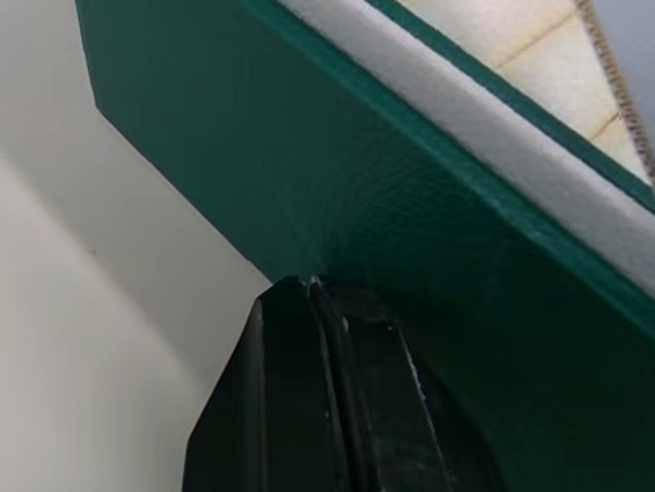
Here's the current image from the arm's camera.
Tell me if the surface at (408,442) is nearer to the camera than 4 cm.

no

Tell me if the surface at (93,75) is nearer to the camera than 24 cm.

yes

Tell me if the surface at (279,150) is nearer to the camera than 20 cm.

yes

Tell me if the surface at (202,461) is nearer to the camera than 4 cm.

no

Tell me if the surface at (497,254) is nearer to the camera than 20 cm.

yes

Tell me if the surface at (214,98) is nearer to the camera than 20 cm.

yes

